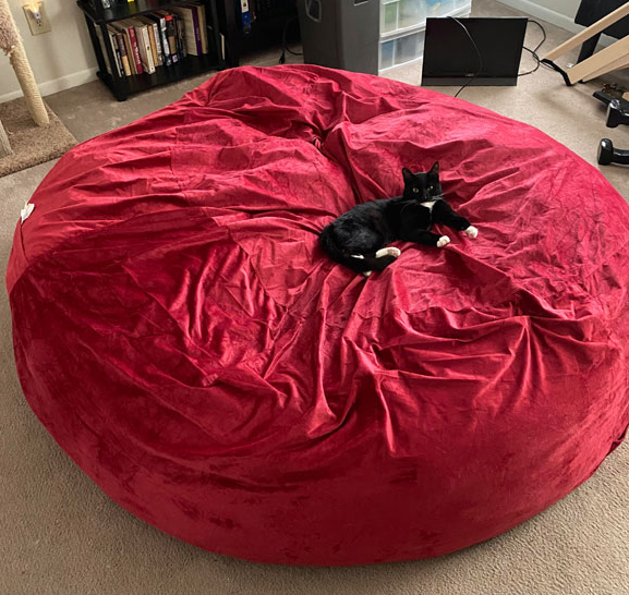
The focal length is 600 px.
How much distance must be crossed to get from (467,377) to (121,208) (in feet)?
3.13

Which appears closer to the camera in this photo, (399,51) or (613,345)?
(613,345)

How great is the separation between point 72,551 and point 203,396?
0.48 meters

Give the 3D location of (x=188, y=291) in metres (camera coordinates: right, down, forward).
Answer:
(-0.29, -0.01, 1.38)

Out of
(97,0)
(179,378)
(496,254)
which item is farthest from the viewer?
(97,0)

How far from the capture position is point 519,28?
2.55 metres

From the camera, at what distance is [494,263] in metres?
1.44

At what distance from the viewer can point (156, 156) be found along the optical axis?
1.69 meters

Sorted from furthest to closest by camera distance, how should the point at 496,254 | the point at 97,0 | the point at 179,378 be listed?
1. the point at 97,0
2. the point at 496,254
3. the point at 179,378

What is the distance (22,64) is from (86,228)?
1.30 meters

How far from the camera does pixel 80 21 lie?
273 cm

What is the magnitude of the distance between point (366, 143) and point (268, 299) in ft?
2.04

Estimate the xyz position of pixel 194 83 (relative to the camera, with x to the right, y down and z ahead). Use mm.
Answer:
(-569, -1017, 2854)

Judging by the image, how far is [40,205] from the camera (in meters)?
1.64

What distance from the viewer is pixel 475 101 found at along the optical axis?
2632 mm

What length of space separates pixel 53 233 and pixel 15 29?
1.22m

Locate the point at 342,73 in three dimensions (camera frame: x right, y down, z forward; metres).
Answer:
(0.10, -0.77, 2.06)

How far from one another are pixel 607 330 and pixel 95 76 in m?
2.60

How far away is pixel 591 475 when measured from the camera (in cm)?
137

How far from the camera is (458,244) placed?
152cm

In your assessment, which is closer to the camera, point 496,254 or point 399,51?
point 496,254

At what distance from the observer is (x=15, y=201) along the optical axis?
7.31 ft
